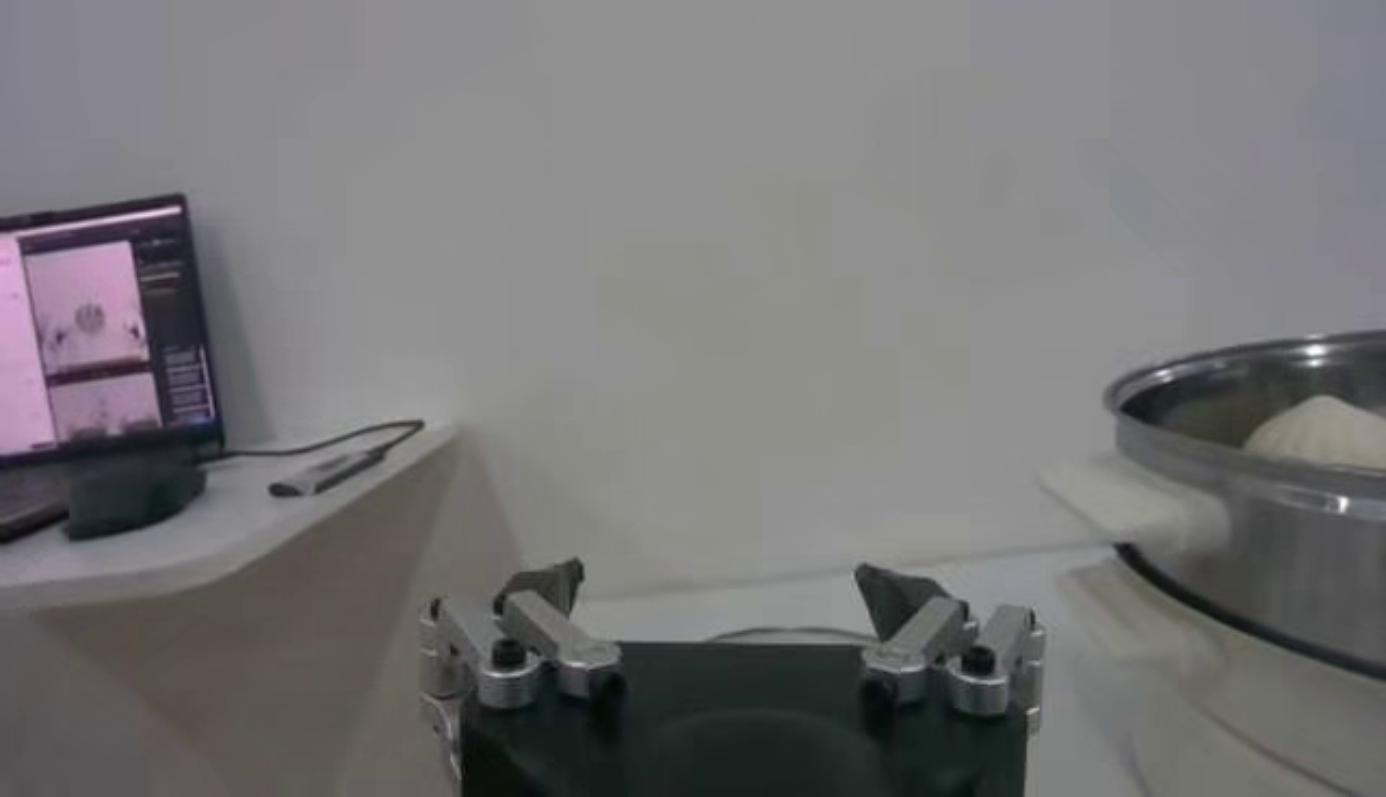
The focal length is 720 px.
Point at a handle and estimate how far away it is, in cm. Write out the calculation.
Location: (1142, 510)
Edge pixels: (1049, 470), (1222, 545)
Size in pixels = √((1222 - 1049)² + (545 - 470)²) = 189 px
True size ≈ 8.4 cm
Distance from the camera = focal length × true size / size in pixels = 720 × 8.4 / 189 = 32.0 cm
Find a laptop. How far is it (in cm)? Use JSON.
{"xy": [109, 395], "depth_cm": 68.9}
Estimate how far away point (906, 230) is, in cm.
64.6
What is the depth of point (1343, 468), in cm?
23.8
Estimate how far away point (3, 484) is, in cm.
62.2
